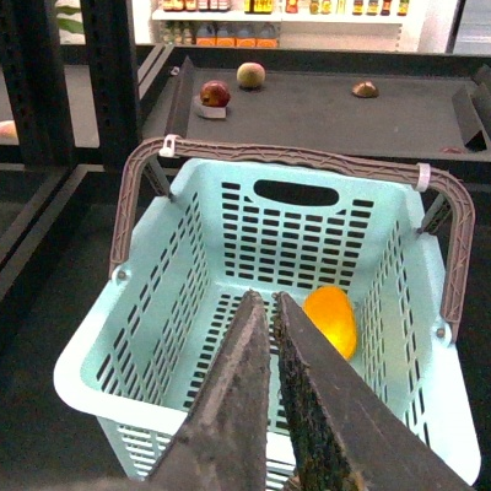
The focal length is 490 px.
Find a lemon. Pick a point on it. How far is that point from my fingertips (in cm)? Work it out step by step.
Where the fingertips would meet: at (266, 291), depth ≈ 10.2 cm
Lemon: at (328, 306), depth ≈ 58.4 cm
Forward = object depth − fingertip depth = 58.4 − 10.2 = 48.2 cm
Right of the fingertips ≈ 12.3 cm
Down from the fingertips ≈ 10.5 cm
Straight-line distance = √(forward² + right² + down²) = √(48.2² + 12.3² + 10.5²) = 50.8 cm
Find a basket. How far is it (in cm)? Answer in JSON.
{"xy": [212, 239], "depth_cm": 67.0}
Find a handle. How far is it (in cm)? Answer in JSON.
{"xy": [444, 183], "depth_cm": 37.2}
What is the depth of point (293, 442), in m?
0.081
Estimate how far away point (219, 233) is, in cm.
66.3
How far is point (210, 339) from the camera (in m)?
0.615
